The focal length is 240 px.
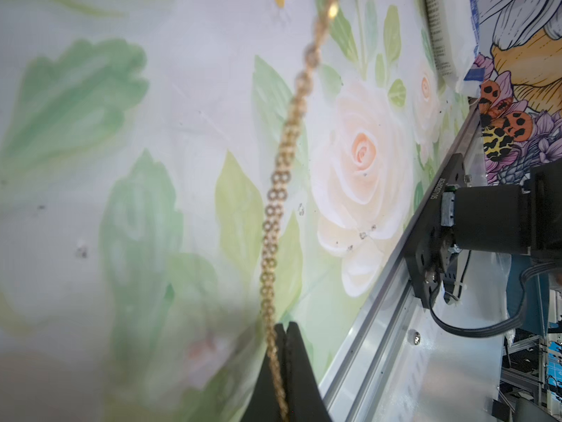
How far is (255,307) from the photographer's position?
0.101 meters

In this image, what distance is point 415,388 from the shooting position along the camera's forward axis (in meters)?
0.211

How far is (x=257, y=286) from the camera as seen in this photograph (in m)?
0.102

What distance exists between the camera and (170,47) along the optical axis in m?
0.079

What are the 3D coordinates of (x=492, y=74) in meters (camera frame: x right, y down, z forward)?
(0.373, -0.225, 0.398)

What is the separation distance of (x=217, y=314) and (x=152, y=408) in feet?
0.099

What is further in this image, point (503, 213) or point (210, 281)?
point (503, 213)

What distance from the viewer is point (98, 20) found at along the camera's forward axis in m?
0.067

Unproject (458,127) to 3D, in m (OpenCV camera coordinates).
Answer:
(0.254, -0.111, 0.327)

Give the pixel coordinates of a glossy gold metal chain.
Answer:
(269,234)

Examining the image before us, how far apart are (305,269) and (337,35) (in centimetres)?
13.2

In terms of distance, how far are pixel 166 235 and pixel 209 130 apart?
0.038m

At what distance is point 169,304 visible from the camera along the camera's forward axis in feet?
0.261

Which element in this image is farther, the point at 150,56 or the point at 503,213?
the point at 503,213

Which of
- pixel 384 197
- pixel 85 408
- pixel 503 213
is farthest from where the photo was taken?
pixel 503 213

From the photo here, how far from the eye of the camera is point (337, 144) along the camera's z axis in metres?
0.140

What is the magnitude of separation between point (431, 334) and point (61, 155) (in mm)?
302

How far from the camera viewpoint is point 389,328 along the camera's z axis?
184 millimetres
